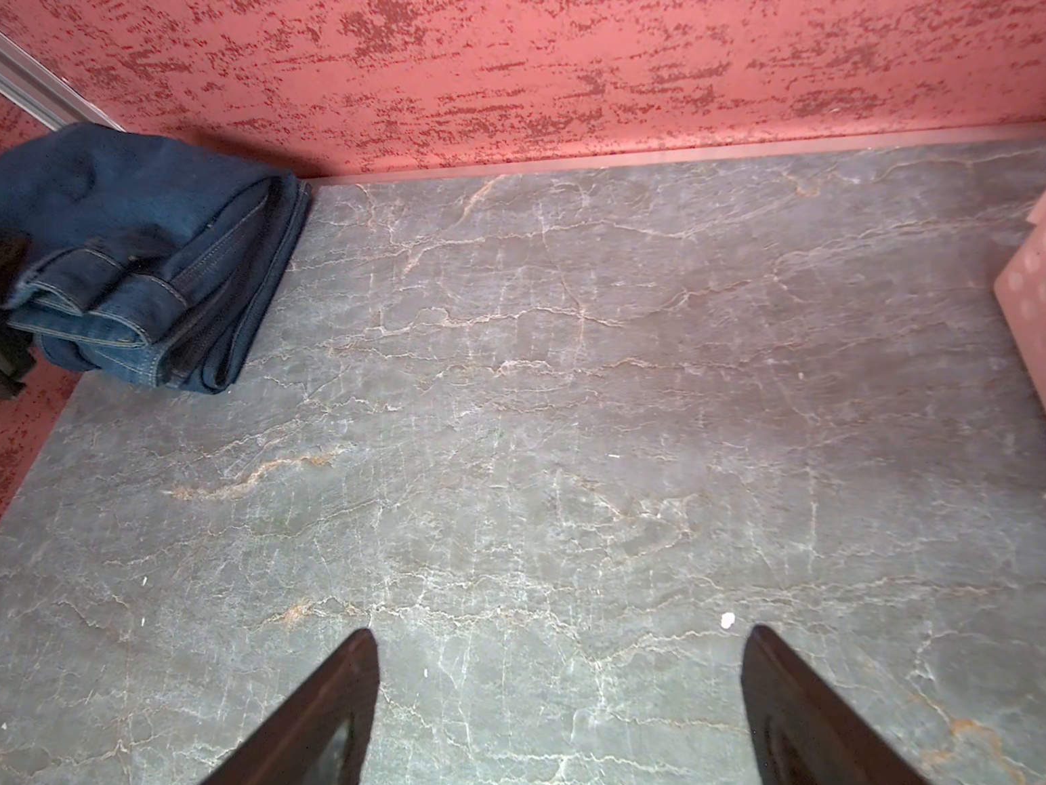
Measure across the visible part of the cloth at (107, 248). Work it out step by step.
Actual size: about 20.6 cm
Edge pixels: (74, 369), (140, 135)
Apparent size = sqrt((140 - 74)^2 + (369 - 135)^2) = 243 px
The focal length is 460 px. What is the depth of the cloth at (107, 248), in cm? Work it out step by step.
Depth = focal length * actual size / apparent size = 460 * 20.6 / 243 = 39.0 cm
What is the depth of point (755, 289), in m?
0.284
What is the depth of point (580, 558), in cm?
26.0
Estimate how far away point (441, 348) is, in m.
0.347
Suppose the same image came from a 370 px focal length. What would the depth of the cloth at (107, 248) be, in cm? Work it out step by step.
Depth = focal length * actual size / apparent size = 370 * 20.6 / 243 = 31.4 cm
